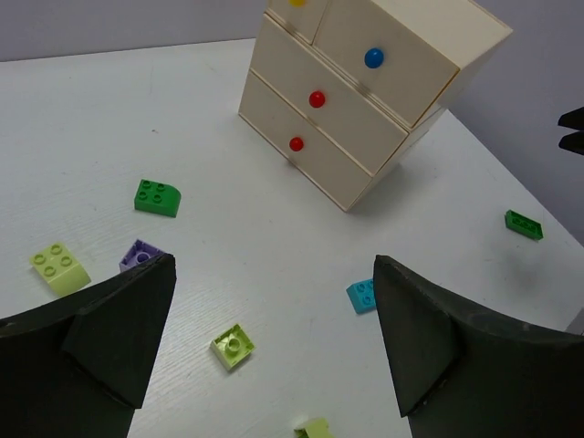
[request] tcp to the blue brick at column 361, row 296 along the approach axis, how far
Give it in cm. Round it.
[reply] I'd say 12 centimeters.
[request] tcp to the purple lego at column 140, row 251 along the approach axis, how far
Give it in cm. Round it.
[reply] I'd say 12 centimeters.
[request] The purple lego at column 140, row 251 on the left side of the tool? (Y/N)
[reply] Y
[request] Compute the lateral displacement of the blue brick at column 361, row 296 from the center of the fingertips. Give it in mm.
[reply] Probably 96 millimeters to the right.
